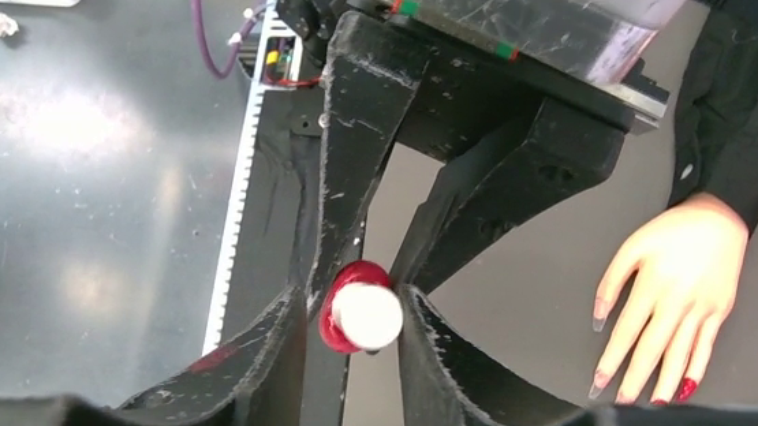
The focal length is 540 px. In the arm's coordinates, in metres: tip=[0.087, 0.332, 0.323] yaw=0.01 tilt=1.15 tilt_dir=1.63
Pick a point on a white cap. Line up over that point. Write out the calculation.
White cap: pixel (368, 310)
Going straight down, the gripper lands at: (398, 349)
Gap right in the image ≈ 0.007 m, ignoring height (the point only appears left of the landing spot because of the viewpoint)
Gap up in the image ≈ -0.006 m, ignoring height (the point only appears above the landing spot because of the viewpoint)
Image right, in the arm's axes = (cos(yaw), sin(yaw)) = (cos(0.01), sin(0.01)) = (1.000, 0.010)
Image up, in the arm's axes = (-sin(yaw), cos(yaw)) = (-0.010, 1.000)
Move = gap right × image right + gap up × image up = 0.007 × (1.000, 0.010) + (-0.006) × (-0.010, 1.000) = (0.007, -0.006) m
Goal = tip + move = (0.087, 0.332) + (0.007, -0.006) = (0.094, 0.326) m
Distance to move = √(0.007² + (-0.006)²) = 0.009 m
Lined up to begin with (within 0.02 m)? 0.009 < 0.02, so yes
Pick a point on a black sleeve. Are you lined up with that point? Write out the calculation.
Black sleeve: pixel (740, 97)
Going straight down, the gripper lands at: (398, 349)
Gap right in the image ≈ 0.279 m
Gap up in the image ≈ 0.193 m
Image right, in the arm's axes = (cos(yaw), sin(yaw)) = (cos(0.01), sin(0.01)) = (1.000, 0.010)
Image up, in the arm's axes = (-sin(yaw), cos(yaw)) = (-0.010, 1.000)
Move = gap right × image right + gap up × image up = 0.279 × (1.000, 0.010) + 0.193 × (-0.010, 1.000) = (0.277, 0.196) m
Goal = tip + move = (0.087, 0.332) + (0.277, 0.196) = (0.364, 0.528) m
Distance to move = √(0.277² + 0.196²) = 0.339 m
Lined up (within 0.02 m)? 0.339 ≥ 0.02, so no
